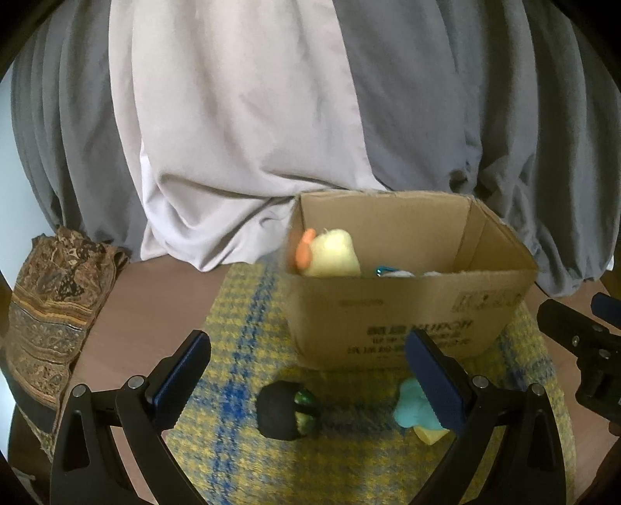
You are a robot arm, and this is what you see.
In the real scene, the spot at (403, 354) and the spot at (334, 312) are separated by 10.4 centimetres, point to point.
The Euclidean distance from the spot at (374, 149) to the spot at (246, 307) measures 36.3 centimetres.
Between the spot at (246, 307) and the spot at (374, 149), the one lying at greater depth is the spot at (374, 149).
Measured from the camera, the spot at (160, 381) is 6.4 centimetres away.
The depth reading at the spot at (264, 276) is 39.6 centimetres.
